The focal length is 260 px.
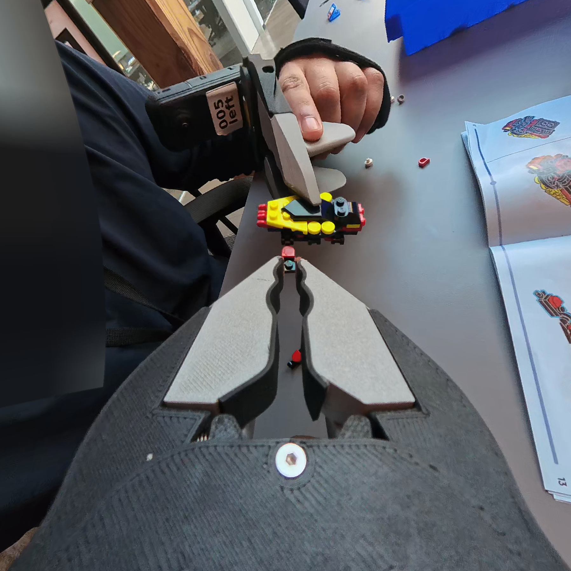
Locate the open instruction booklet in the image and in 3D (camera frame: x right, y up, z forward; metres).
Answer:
(530,276), at (0.142, 0.005, 0.147)

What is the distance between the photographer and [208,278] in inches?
14.25

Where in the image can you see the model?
(310,220)

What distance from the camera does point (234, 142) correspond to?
0.377m

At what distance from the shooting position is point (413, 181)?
23.0 centimetres

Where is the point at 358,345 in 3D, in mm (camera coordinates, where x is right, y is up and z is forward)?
(23, -19, 80)

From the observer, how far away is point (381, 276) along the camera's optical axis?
20.1cm

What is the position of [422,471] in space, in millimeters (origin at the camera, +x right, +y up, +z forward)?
(26, -35, 48)

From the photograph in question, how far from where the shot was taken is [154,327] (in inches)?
11.31

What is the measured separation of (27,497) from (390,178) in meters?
0.408

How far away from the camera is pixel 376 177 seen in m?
0.255

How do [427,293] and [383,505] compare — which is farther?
[427,293]

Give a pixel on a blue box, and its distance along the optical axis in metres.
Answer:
(480, 8), 0.279 metres

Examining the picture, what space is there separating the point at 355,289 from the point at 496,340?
0.093 m

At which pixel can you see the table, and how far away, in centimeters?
(398,276), 19.4 centimeters

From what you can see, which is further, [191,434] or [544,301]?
[544,301]

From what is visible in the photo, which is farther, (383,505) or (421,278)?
(421,278)

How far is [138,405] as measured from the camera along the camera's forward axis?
64 millimetres

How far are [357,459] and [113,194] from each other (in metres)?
0.343

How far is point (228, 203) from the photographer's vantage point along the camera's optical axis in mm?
491

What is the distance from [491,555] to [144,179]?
1.260 feet
